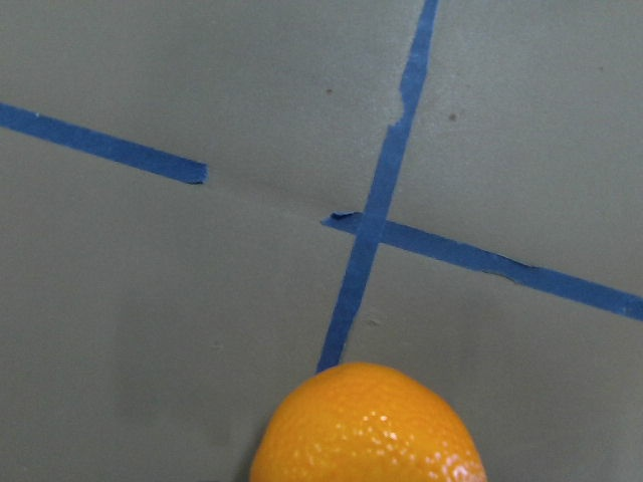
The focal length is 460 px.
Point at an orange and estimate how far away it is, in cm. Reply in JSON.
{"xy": [360, 422], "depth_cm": 13.5}
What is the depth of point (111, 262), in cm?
18.7
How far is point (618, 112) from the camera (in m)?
0.206
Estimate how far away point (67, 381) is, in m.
0.180
